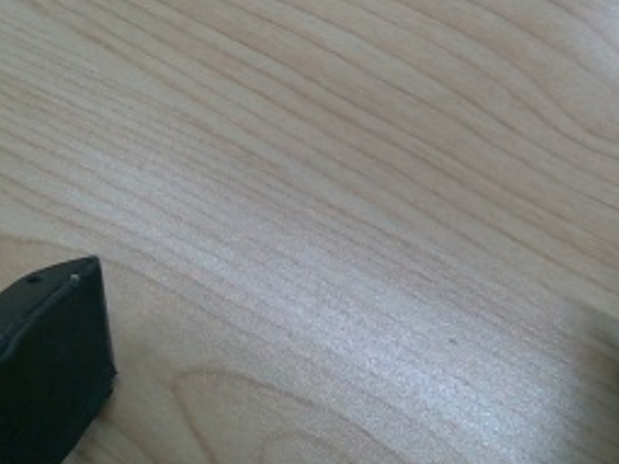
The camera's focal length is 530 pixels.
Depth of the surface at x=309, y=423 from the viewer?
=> ~9.2 centimetres.
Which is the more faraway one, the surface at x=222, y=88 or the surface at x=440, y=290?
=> The surface at x=222, y=88.
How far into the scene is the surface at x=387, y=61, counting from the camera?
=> ~13.0 centimetres.
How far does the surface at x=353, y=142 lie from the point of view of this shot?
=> ~11.9 centimetres.
